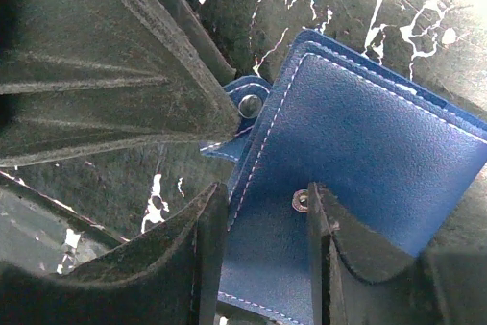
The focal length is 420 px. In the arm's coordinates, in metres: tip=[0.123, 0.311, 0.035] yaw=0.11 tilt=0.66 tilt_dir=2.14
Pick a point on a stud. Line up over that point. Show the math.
Stud: pixel (300, 199)
Spot straight below the gripper: (268, 189)
Offset right in the picture ≈ 0.012 m
Offset up in the picture ≈ -0.004 m
Picture right, in the arm's axes = (cos(yaw), sin(yaw)) = (cos(0.11), sin(0.11)) = (0.994, 0.110)
Picture up, in the arm's axes = (-sin(yaw), cos(yaw)) = (-0.110, 0.994)
Move = offset right * picture right + offset up * picture up = 0.012 * (0.994, 0.110) + (-0.004) * (-0.110, 0.994) = (0.012, -0.003) m
Goal = tip + move = (0.123, 0.311) + (0.012, -0.003) = (0.135, 0.308) m
Distance to move = sqrt(0.012^2 + (-0.003)^2) = 0.012 m
Lined up to begin with (within 0.02 m)? 0.012 < 0.02, so yes
